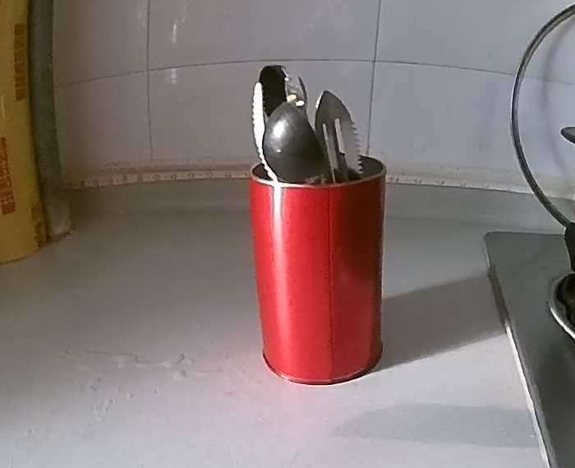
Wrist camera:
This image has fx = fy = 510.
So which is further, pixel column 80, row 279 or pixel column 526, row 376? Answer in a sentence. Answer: Pixel column 80, row 279, it's more distant.
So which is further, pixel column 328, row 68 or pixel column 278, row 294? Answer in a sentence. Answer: Pixel column 328, row 68, it's more distant.
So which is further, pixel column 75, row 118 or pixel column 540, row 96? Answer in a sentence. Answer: Pixel column 75, row 118, it's more distant.
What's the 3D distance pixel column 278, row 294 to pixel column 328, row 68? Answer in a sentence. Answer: It comes to 38.6 centimetres.
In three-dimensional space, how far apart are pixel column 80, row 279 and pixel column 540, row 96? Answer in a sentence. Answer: The distance is about 55.1 centimetres.
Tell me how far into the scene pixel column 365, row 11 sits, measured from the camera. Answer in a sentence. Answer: It's 57.4 centimetres away.
